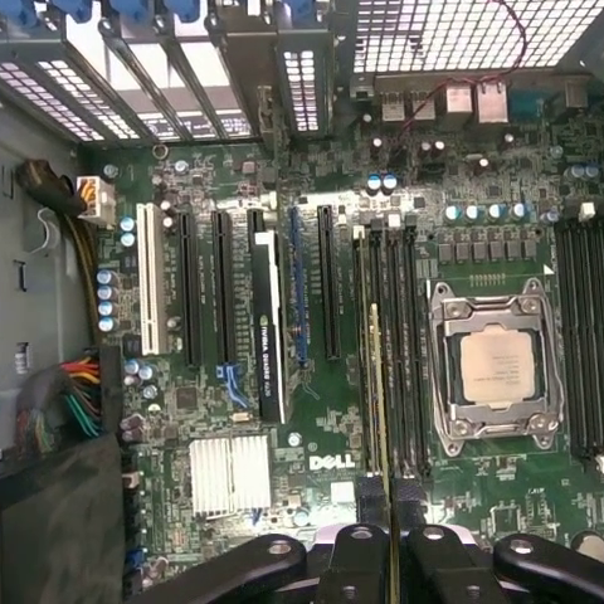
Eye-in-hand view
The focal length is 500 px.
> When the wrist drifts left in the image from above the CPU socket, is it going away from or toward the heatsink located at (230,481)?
toward
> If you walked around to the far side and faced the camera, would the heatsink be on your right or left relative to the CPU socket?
right
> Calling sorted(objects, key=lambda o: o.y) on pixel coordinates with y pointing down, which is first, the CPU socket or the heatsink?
the CPU socket
